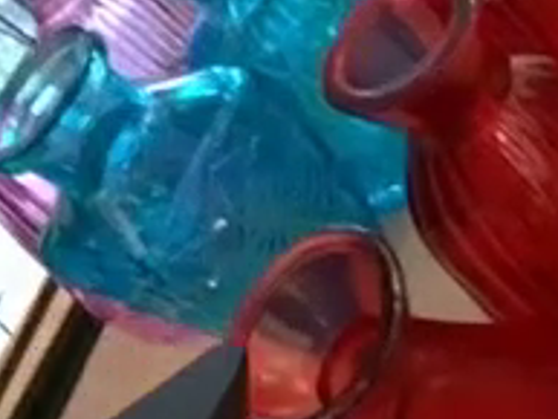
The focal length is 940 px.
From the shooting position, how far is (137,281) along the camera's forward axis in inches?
10.52

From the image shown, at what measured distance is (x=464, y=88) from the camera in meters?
0.18

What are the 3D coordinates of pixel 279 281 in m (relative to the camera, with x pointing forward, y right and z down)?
(0.181, 0.000, 0.014)

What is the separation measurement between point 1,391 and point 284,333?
657 mm

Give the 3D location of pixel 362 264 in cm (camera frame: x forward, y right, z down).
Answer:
(17.3, 1.6, 1.0)

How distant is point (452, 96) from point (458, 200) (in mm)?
27

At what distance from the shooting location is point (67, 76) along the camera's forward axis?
0.814ft

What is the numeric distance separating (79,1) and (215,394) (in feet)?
0.91

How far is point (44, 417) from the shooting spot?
695 mm

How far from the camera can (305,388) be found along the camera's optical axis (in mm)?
169

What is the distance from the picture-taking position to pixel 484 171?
0.19 meters

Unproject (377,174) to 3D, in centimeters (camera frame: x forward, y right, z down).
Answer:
(30.7, 3.3, -1.1)

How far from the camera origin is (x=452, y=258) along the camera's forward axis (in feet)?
0.68

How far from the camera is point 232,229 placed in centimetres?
25.9

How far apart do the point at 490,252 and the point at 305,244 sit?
44 mm

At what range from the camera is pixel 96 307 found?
1.219 feet
